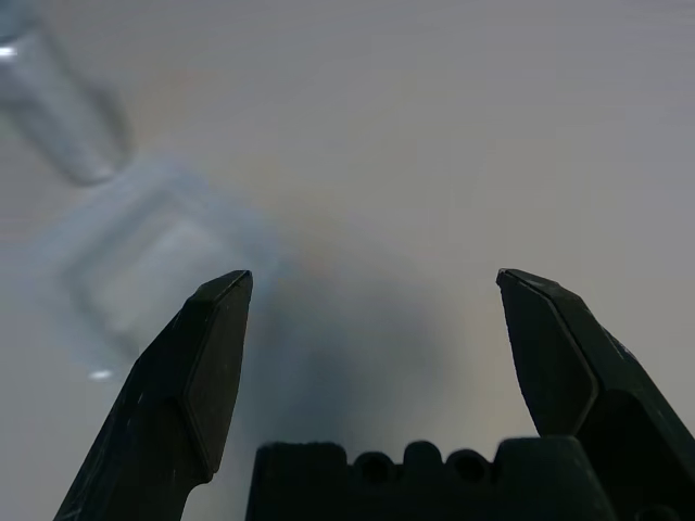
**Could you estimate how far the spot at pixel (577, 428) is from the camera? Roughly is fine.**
3 inches

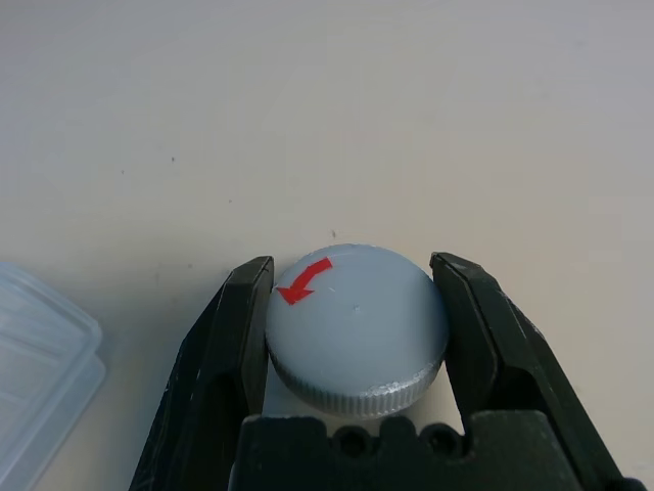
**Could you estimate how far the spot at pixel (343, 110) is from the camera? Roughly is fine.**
8 inches

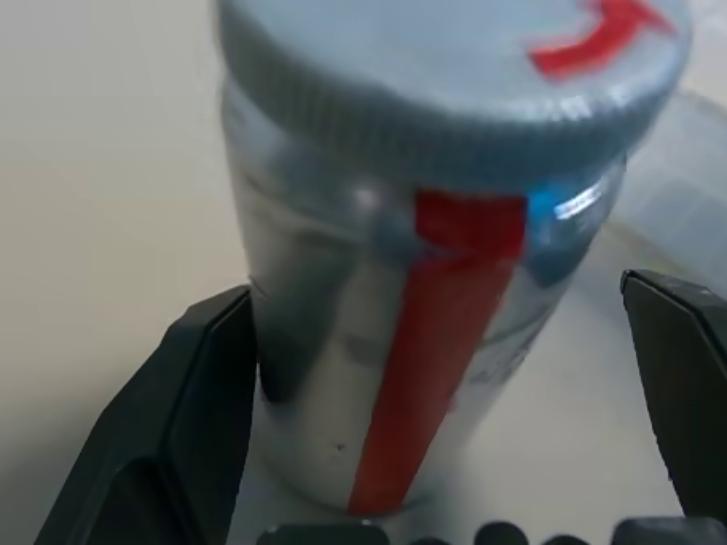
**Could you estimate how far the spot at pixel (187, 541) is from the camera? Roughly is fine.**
3 inches

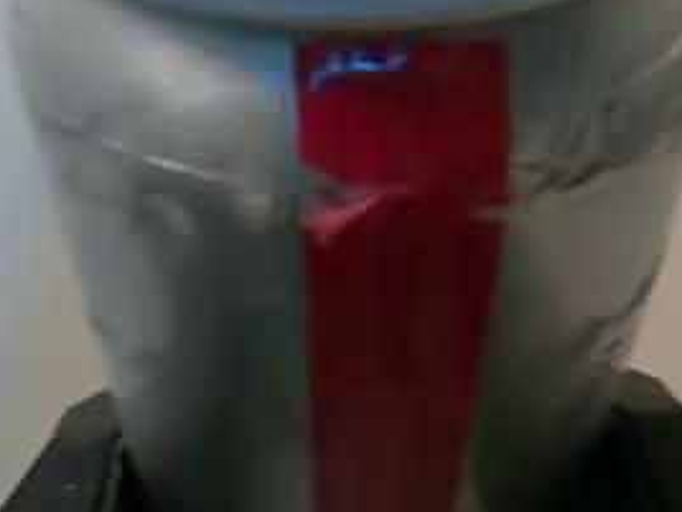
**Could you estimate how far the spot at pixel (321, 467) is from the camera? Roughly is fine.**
3 inches

